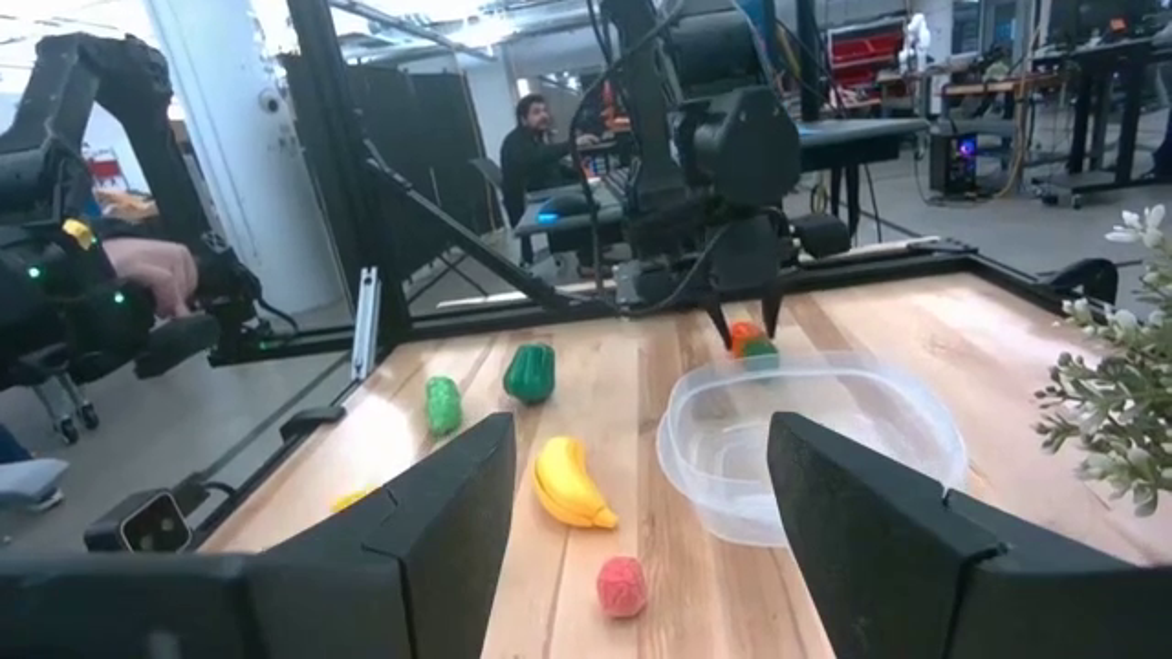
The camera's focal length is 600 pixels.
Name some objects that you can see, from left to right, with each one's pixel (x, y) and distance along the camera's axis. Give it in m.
green pepper: [442, 396], 0.545 m
green pepper: [530, 376], 0.547 m
yellow banana: [563, 484], 0.385 m
red ball: [621, 584], 0.302 m
clear plastic container: [713, 434], 0.443 m
green leafy plant: [1117, 409], 0.197 m

